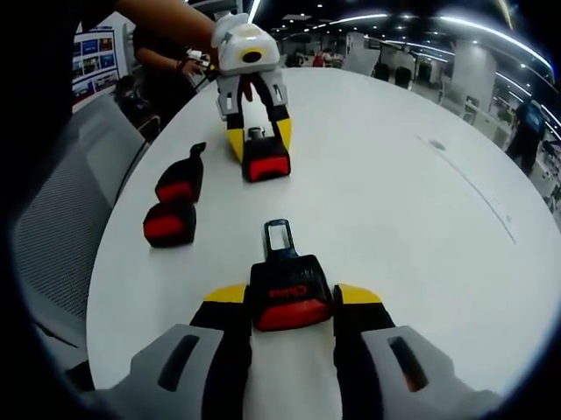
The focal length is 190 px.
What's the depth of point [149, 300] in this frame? 11.7 cm
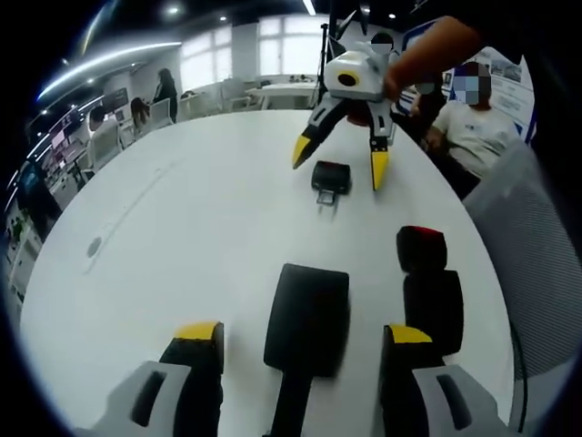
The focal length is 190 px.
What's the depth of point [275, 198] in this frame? 23.3 cm
